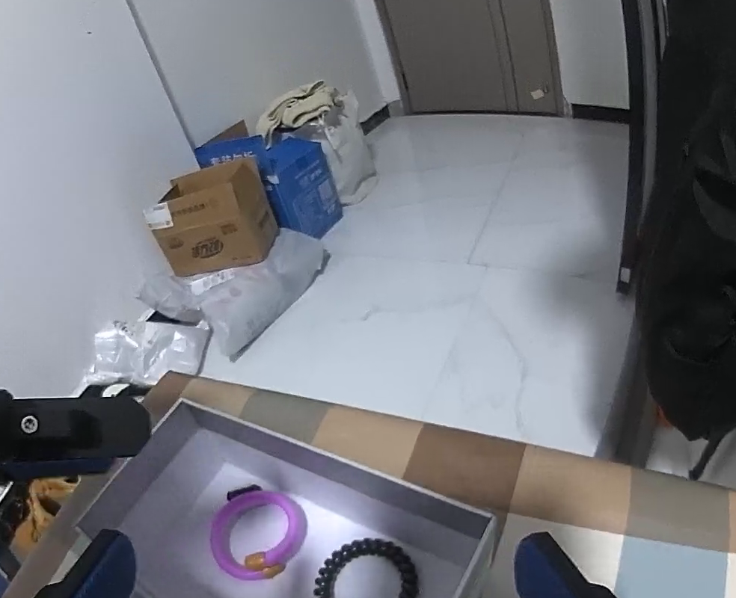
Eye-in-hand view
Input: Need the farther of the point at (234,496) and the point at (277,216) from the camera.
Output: The point at (277,216).
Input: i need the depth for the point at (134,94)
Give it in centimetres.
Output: Approximately 103.8 centimetres.
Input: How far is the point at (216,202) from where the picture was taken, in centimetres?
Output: Approximately 101.5 centimetres.
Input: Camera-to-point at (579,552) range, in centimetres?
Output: Approximately 18.2 centimetres.
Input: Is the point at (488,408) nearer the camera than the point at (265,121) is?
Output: Yes.
